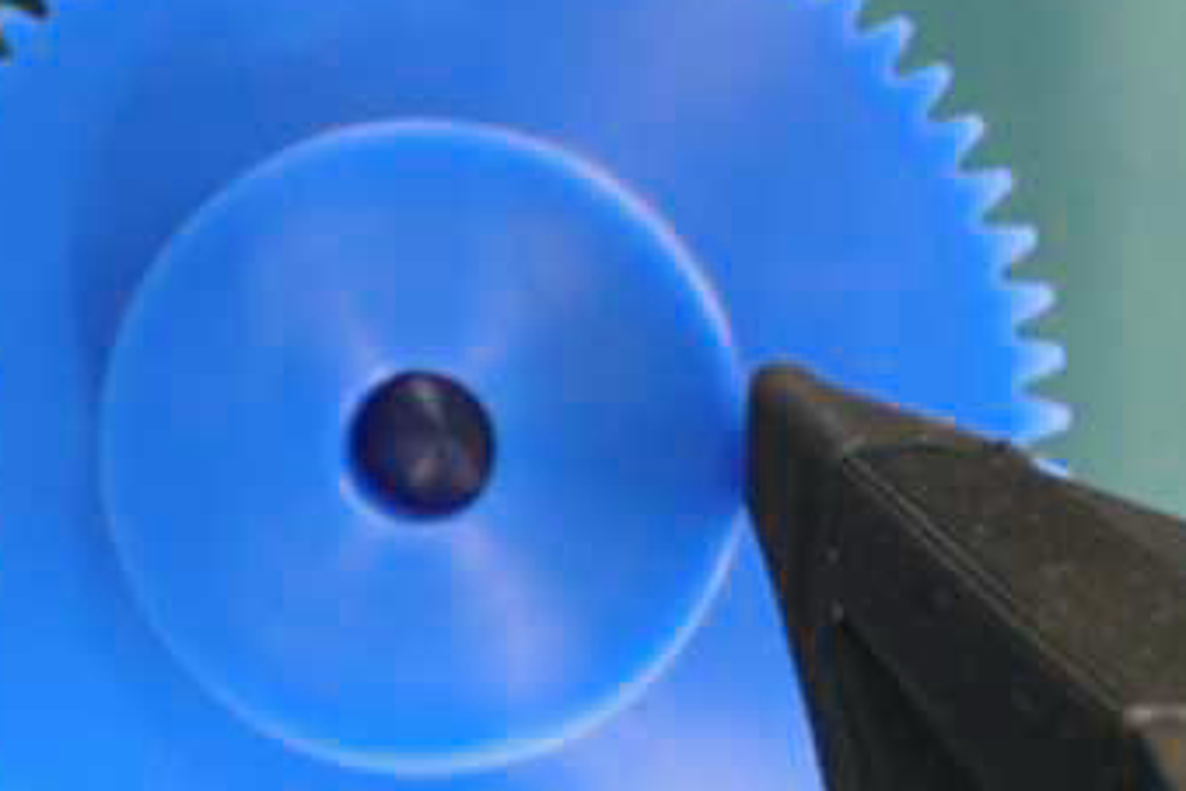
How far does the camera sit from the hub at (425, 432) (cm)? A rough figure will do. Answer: ~17 cm
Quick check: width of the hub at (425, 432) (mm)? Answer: ~11 mm
